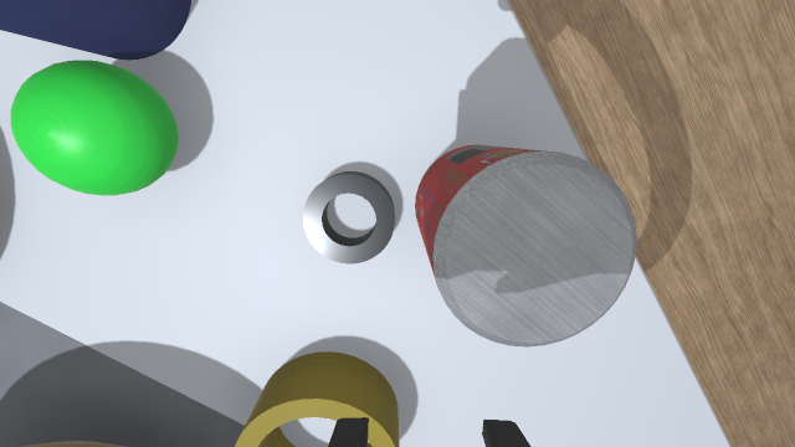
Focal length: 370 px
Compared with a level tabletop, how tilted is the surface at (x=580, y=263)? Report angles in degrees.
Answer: about 0°
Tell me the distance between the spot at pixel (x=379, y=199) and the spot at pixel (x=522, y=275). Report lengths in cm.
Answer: about 10.6 cm
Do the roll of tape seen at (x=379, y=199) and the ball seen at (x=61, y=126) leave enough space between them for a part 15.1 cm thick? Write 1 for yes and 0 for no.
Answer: 0
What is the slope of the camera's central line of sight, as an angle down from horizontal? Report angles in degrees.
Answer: about 77°
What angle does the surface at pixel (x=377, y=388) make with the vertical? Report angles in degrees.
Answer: about 0°
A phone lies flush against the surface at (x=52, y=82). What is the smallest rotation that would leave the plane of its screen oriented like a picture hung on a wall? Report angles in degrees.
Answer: about 53°
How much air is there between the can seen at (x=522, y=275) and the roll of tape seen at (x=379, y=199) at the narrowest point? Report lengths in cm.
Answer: about 1.3 cm
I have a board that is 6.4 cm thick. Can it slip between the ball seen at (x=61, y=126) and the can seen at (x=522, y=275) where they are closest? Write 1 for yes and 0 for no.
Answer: 1
